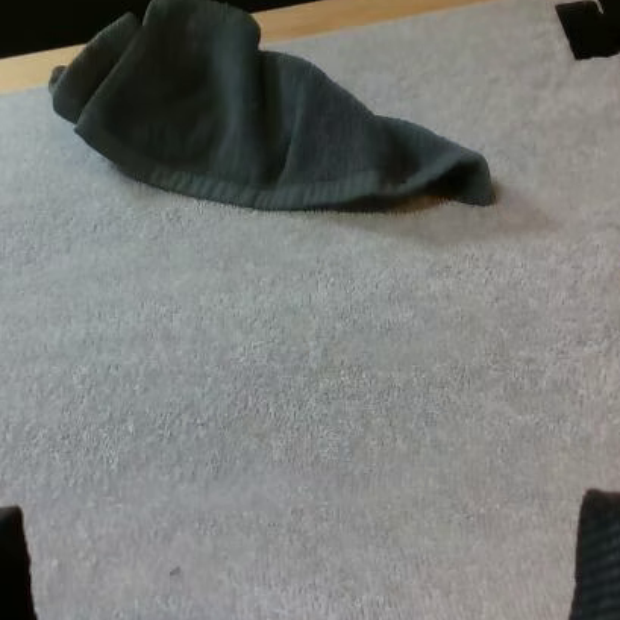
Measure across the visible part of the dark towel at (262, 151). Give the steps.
Physical size ≈ 9.9 cm
Endpoints: (232, 202), (314, 67)
Apparent size = √((314 - 232)² + (202 - 67)²) = 158 px
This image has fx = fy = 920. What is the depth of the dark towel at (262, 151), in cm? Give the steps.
Depth = focal length × physical size / apparent size = 920 × 9.9 / 158 = 57.6 cm
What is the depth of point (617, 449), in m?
0.37
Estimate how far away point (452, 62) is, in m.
0.60
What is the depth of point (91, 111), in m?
0.56
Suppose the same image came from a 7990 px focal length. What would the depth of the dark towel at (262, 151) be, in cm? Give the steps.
Depth = focal length × physical size / apparent size = 7990 × 9.9 / 158 = 500.6 cm
